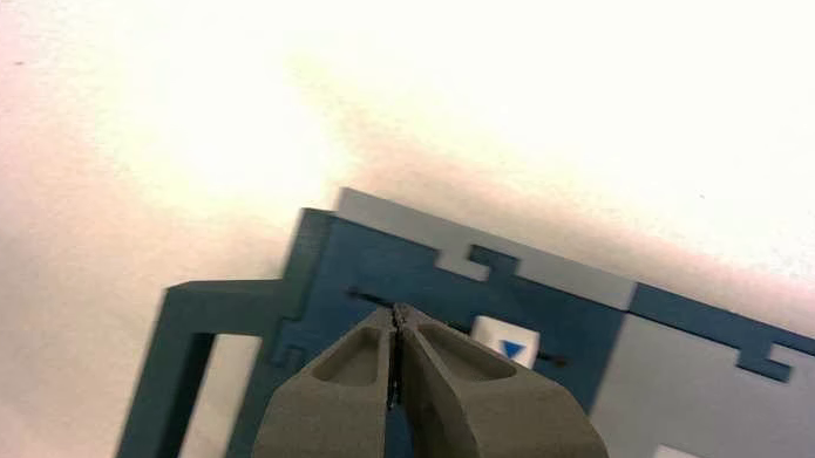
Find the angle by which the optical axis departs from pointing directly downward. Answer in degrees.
1
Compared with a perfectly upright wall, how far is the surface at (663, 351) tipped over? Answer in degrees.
89
